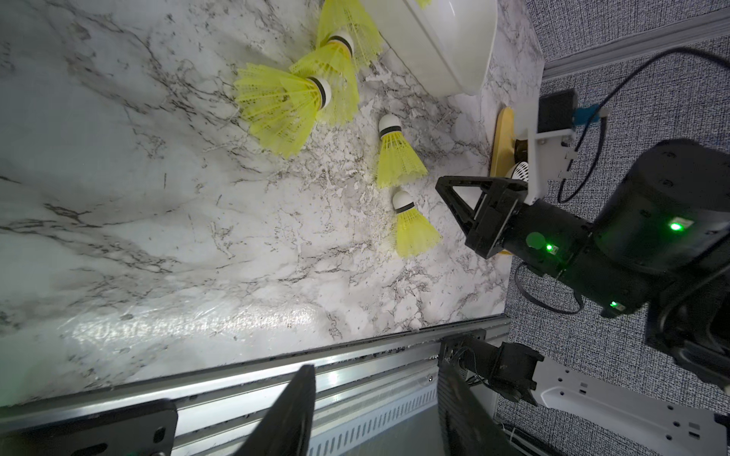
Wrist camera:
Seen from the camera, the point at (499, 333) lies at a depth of 70.6 cm.
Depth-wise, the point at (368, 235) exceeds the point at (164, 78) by 15.0 cm.
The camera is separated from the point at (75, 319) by 15.7 cm.
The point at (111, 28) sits 15.4 cm from the camera.
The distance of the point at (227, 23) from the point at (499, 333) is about 80.3 cm.
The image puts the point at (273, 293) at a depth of 24.4 cm.
